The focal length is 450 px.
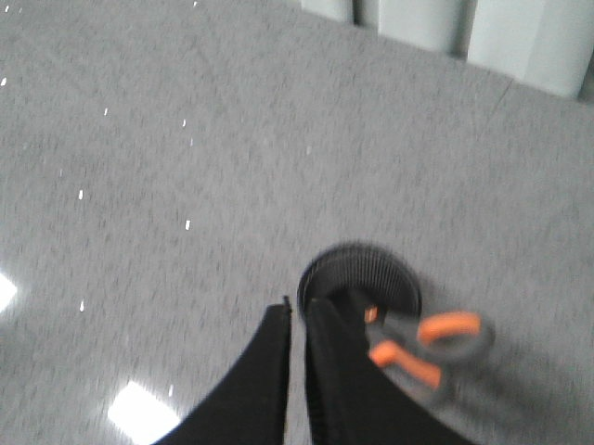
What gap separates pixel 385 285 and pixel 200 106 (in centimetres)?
34.4

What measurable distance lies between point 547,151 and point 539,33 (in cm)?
12.0

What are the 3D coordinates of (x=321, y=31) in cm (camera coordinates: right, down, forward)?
(2.8, -24.0, 60.1)

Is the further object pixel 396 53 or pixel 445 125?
pixel 396 53

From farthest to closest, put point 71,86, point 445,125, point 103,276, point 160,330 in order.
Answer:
1. point 71,86
2. point 445,125
3. point 103,276
4. point 160,330

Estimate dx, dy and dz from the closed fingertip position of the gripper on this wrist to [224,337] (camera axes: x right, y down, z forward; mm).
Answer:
(-72, 85, 308)

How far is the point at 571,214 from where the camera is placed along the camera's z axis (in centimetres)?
43.9

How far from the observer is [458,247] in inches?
17.27

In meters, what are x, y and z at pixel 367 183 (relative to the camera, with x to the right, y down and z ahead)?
(0.071, -0.032, 0.485)

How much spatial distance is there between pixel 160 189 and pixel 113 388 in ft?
0.692

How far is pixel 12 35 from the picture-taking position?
0.680 m

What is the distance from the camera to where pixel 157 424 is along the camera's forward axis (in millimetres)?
397

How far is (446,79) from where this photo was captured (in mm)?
536

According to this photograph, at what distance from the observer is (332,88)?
0.552 meters

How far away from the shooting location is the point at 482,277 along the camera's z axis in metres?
0.422

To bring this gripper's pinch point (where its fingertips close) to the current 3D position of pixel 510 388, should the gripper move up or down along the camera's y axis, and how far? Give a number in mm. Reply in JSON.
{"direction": "down", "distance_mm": 112}

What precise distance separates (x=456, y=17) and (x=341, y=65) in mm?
141

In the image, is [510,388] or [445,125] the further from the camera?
[445,125]

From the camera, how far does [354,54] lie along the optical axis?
1.882 ft

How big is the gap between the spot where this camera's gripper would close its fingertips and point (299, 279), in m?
0.328

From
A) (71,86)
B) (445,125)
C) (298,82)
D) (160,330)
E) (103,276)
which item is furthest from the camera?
(71,86)

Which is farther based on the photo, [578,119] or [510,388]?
[578,119]

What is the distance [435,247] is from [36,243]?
1.388 ft

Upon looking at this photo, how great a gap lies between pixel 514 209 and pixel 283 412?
438 millimetres

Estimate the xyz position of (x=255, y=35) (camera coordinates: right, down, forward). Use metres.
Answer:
(-0.060, -0.238, 0.613)

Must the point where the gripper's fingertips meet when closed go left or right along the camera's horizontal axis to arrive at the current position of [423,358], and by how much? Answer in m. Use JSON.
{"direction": "right", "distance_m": 0.073}

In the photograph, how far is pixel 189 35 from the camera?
630mm
